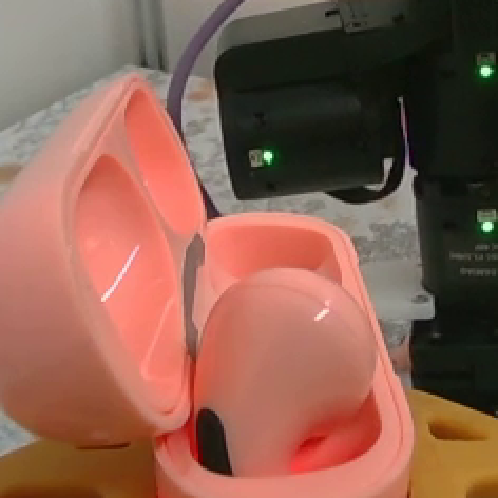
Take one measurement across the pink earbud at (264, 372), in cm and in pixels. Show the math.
Physical size ≈ 1.5 cm
Endpoints: (195, 372), (374, 372)
Size in pixels = 374 - 195 = 179 px
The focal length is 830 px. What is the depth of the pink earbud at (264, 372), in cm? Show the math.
Depth = focal length · physical size / size in pixels = 830 · 1.5 / 179 = 7.0 cm
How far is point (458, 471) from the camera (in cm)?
7.4
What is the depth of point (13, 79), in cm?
86.0
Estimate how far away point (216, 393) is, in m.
0.069
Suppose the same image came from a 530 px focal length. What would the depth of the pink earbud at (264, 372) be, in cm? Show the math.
Depth = focal length · physical size / size in pixels = 530 · 1.5 / 179 = 4.4 cm
